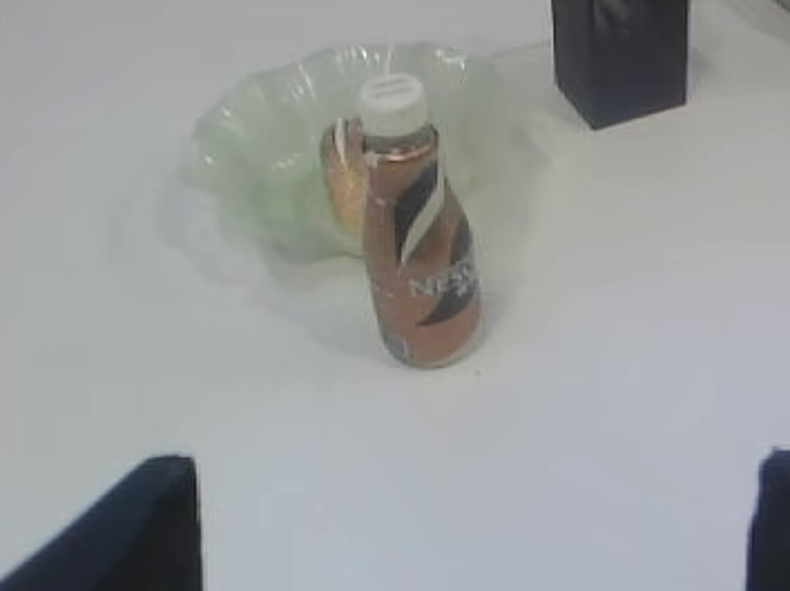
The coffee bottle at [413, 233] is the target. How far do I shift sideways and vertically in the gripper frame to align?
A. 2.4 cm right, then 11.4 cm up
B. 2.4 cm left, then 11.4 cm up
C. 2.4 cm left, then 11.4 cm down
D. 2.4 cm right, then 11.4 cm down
C
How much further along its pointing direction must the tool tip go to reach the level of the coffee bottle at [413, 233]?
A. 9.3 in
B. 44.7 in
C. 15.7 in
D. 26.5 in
C
